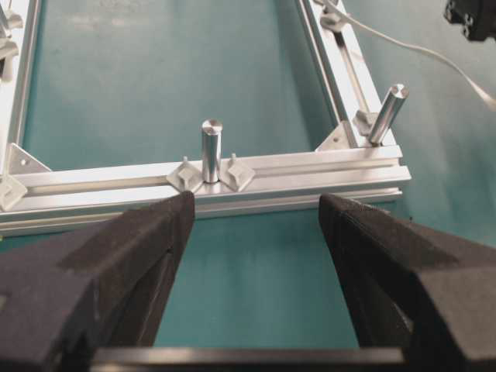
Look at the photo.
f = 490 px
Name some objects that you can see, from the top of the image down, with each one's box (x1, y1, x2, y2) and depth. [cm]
aluminum profile frame: [0, 0, 411, 236], 34.9 cm
aluminum profile frame: [0, 0, 41, 169], 36.9 cm
silver metal cylinder: [368, 84, 409, 145], 31.4 cm
silver metal cylinder: [202, 119, 222, 183], 29.0 cm

